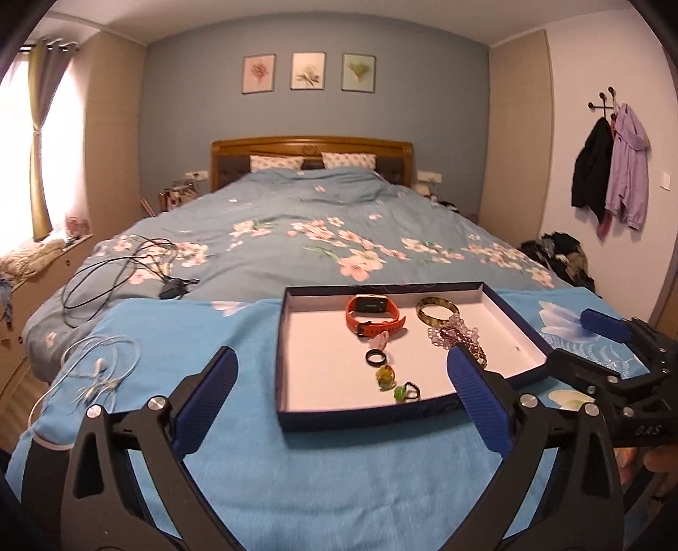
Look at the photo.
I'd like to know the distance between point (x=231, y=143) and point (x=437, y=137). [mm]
Roughly 1899 mm.
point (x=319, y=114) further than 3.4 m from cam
no
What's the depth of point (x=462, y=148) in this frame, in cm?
Around 216.8 cm.
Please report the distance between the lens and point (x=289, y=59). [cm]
About 170.5 cm.
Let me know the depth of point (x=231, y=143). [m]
1.955 m or so.
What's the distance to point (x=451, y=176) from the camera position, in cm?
Point (x=451, y=176) sits about 229.6 cm away.
